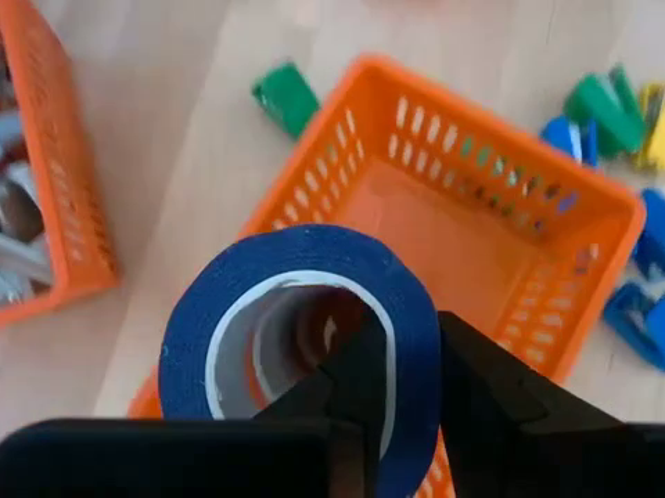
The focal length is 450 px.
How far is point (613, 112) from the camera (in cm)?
19.4
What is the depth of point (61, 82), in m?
0.199
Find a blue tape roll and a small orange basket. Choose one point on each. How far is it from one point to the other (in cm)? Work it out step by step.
Blue tape roll: at (309, 249), depth ≈ 9.9 cm
Small orange basket: at (509, 226), depth ≈ 20.0 cm
Gap across the image ≈ 7.8 cm
Depth gap = 20.0 − 9.9 = 10.1 cm
Total distance = √(gap across the image² + depth gap²) = √(7.8² + 10.1²) = 12.8 cm
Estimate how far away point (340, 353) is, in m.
0.080
